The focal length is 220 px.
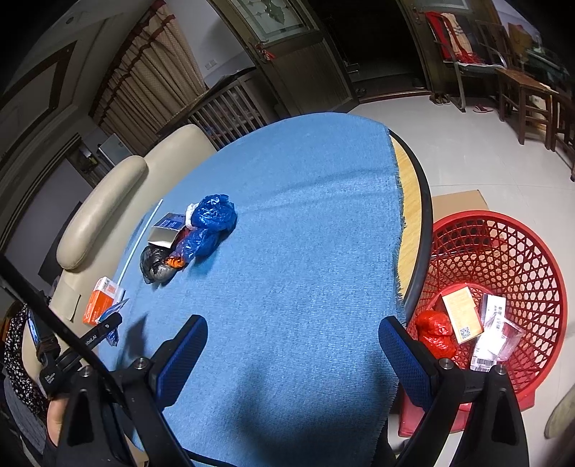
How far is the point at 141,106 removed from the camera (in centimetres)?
234.9

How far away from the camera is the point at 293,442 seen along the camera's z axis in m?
0.130

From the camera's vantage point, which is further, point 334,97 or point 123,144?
point 123,144

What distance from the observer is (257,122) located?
1.873 m

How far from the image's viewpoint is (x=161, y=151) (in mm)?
766

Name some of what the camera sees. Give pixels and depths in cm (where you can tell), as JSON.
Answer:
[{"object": "red lattice plastic basket", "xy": [521, 259]}, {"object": "red wad", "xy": [435, 334], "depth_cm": 23.1}]

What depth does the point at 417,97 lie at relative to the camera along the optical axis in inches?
63.30

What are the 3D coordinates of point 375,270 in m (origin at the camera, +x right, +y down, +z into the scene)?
(0.078, 0.015, 0.193)

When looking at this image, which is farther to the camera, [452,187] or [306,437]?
[452,187]

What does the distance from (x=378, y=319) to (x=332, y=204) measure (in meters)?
0.158

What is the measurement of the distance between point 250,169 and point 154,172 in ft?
1.828

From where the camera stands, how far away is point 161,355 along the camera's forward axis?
7.1cm

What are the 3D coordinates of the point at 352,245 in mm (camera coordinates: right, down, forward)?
(63, -9, 221)

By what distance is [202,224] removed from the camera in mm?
308

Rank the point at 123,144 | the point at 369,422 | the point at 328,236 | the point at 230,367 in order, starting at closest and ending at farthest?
the point at 369,422 < the point at 230,367 < the point at 328,236 < the point at 123,144

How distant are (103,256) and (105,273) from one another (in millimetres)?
60

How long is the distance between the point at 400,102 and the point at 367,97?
0.451m

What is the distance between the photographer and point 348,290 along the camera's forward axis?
19.5cm
